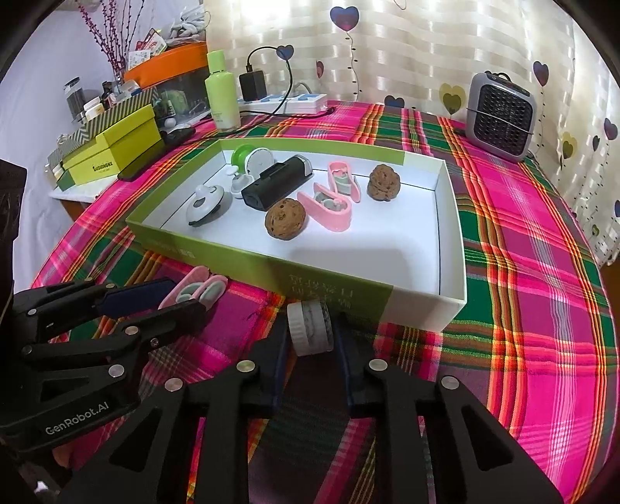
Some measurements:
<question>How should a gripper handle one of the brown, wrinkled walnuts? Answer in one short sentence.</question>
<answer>Close the jaws around its middle with gentle, steady force so it doesn't roll away or crack.</answer>
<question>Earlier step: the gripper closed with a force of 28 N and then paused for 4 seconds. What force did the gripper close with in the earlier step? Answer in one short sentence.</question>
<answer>The gripper closed with a force of 28 N.</answer>
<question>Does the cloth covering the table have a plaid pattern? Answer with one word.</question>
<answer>Yes</answer>
<question>How far into the scene is the surface at (325, 350), counting from the camera? Reply in plain English.</question>
<answer>About 0.107 m.</answer>
<question>Can you tell how far the green box at (333, 289) is from the camera? Reply in plain English.</question>
<answer>About 0.114 m.</answer>
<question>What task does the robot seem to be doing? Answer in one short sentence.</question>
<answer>It seems to be gathering small objects from the table into the open box.</answer>
